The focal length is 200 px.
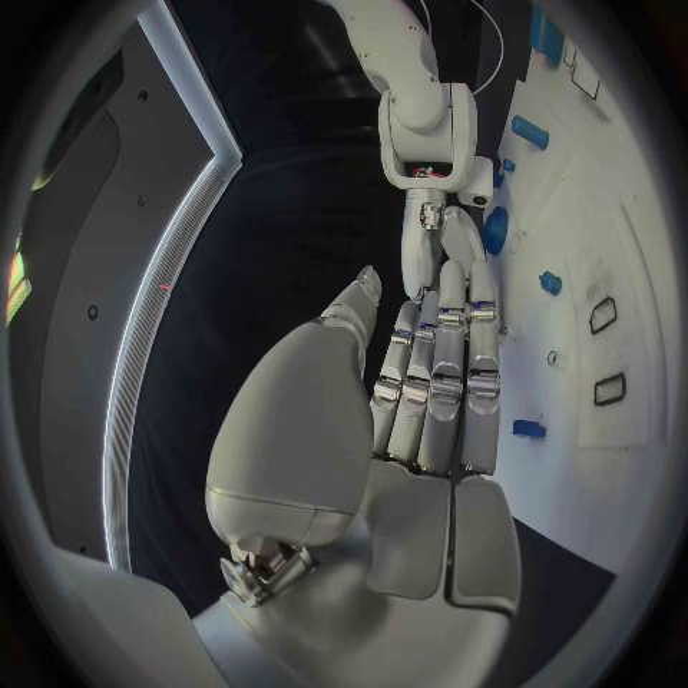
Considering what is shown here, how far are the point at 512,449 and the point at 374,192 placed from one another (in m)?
0.852

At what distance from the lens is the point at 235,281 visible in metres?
0.768

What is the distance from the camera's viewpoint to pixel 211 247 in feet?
2.824

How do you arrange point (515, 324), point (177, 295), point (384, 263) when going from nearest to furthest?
point (515, 324), point (384, 263), point (177, 295)

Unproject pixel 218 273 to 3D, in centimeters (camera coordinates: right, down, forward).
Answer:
(-63.1, -28.4, 80.4)

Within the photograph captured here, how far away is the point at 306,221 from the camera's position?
767 millimetres

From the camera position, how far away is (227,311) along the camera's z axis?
0.743 m

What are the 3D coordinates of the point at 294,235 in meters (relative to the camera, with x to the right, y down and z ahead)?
(-0.227, -0.373, 0.761)

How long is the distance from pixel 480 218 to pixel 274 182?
3.319 ft

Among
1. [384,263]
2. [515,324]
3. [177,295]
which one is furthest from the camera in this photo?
[177,295]

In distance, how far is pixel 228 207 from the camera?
0.915 m

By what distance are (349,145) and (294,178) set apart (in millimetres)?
328

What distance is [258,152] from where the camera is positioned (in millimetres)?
973

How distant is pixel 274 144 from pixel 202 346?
3.446 feet

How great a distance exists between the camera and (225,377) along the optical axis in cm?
67.9

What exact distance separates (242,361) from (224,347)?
120 mm

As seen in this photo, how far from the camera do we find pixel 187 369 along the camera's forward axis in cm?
72.0

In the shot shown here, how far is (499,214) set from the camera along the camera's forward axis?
0.210m

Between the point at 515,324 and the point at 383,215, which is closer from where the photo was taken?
the point at 515,324

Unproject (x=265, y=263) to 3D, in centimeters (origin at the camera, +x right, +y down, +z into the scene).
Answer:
(-34.8, -28.1, 75.8)

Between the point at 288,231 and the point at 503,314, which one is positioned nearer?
the point at 503,314

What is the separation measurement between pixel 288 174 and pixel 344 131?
366mm
